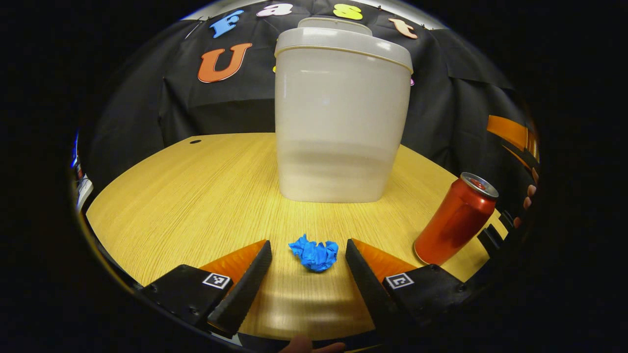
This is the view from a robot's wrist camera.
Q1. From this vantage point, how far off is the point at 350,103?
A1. 16 cm

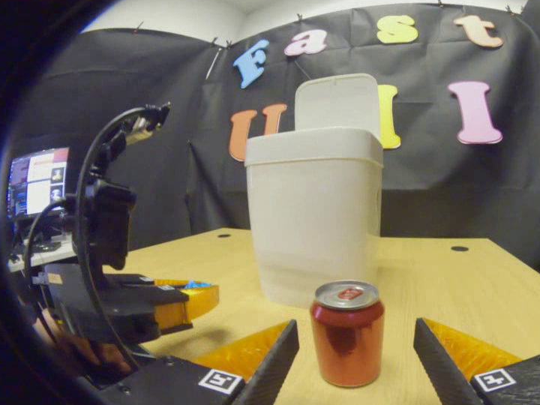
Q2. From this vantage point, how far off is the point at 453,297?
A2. 27 cm

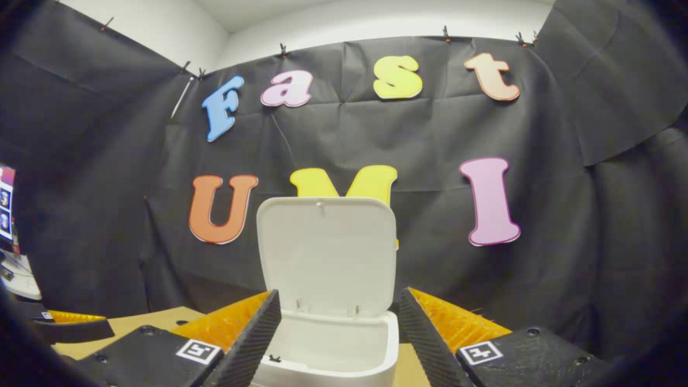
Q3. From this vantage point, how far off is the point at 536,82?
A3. 65 cm

